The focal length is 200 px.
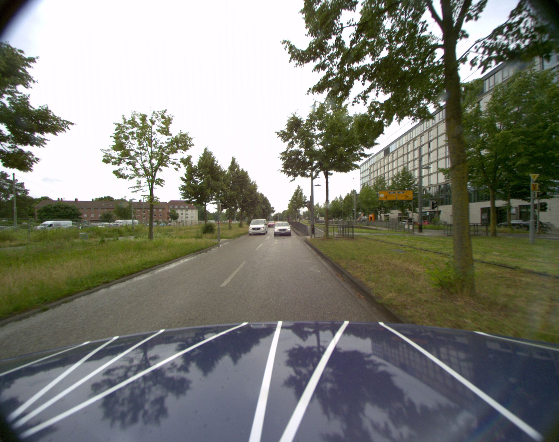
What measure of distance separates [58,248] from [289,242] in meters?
13.6

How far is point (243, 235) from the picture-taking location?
2268cm

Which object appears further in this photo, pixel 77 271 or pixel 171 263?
pixel 171 263

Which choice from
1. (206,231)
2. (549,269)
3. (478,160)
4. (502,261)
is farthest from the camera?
(206,231)

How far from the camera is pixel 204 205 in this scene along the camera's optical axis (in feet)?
70.9

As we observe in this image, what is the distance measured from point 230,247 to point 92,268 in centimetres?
687

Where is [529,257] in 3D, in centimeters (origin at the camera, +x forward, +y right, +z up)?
(718, 913, -126)

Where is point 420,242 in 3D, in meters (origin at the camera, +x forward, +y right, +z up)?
(12.29, 8.75, -1.18)

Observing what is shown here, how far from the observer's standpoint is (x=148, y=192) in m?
13.1

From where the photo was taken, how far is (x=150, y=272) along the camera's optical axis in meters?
6.87

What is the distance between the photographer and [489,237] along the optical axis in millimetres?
13158

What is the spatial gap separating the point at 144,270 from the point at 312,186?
16.3 m

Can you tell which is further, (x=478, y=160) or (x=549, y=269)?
(x=478, y=160)

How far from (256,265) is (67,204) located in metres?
111

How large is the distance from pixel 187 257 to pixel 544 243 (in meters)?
18.8

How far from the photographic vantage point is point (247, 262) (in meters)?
8.16

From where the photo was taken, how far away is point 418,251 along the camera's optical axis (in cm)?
914

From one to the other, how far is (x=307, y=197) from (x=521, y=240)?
77.3 feet

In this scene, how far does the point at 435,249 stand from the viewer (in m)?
9.55

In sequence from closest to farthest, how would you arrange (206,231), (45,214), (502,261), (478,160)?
1. (502,261)
2. (478,160)
3. (206,231)
4. (45,214)

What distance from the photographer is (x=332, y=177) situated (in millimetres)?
15345

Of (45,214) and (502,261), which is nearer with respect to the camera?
(502,261)

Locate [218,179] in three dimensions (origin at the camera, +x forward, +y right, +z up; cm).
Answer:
(2215, -701, 497)
